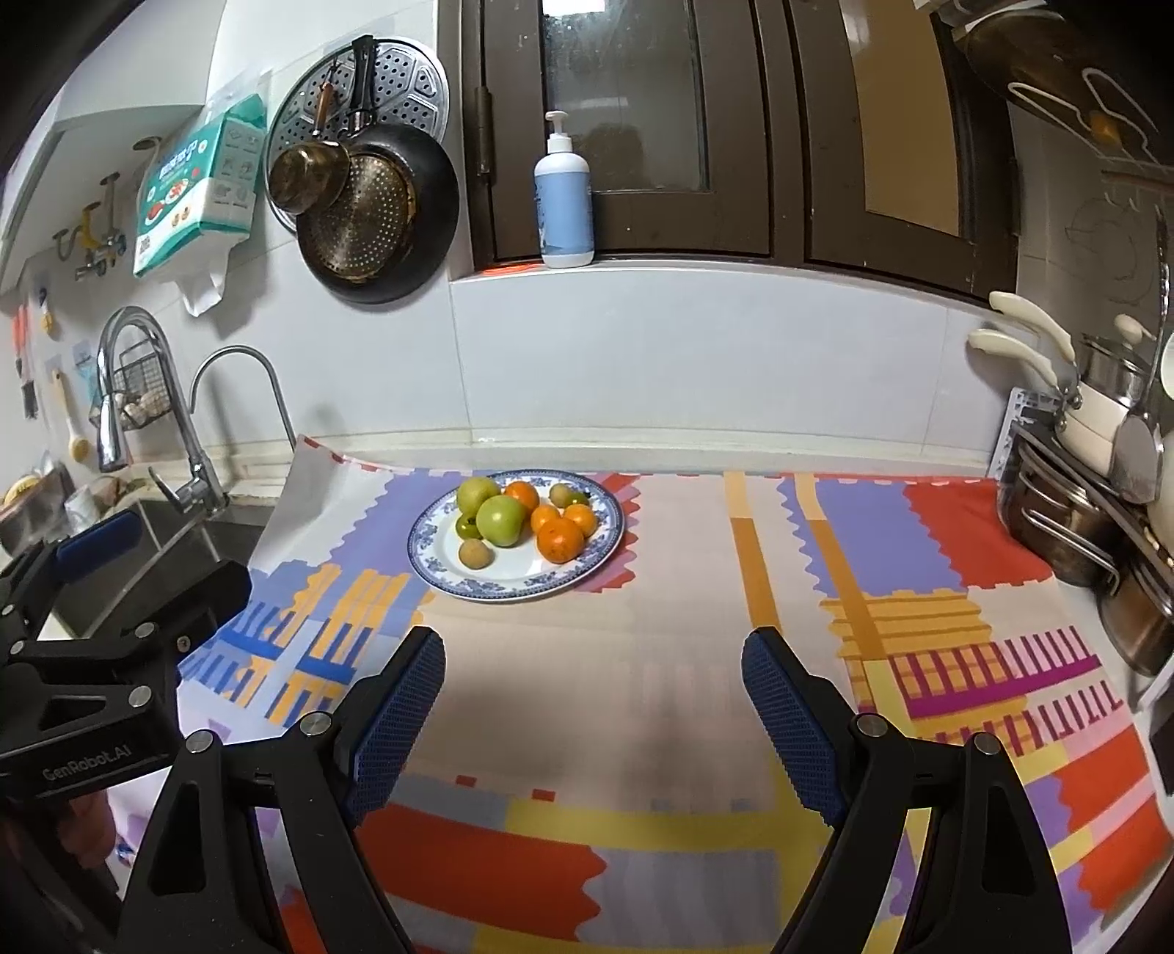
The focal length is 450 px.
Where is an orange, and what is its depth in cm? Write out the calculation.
Location: (560, 541)
Edges: (544, 524), (575, 556)
Size in the image = sqrt((575 - 544)**2 + (556 - 524)**2) = 45 px
Real size ~ 4.0 cm
Distance = focal length * real size / size in the image = 450 * 4.0 / 45 = 40.0 cm
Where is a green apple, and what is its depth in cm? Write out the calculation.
Location: (499, 518)
Edges: (492, 543), (508, 496)
Size in the image = sqrt((508 - 492)**2 + (543 - 496)**2) = 50 px
Real size ~ 4.7 cm
Distance = focal length * real size / size in the image = 450 * 4.7 / 50 = 42.3 cm
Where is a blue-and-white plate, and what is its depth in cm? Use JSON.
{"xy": [519, 574], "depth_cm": 39.9}
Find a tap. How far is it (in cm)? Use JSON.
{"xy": [210, 492], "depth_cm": 55.5}
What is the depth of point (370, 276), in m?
0.413
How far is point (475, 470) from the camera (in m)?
0.560
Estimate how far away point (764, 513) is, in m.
0.464
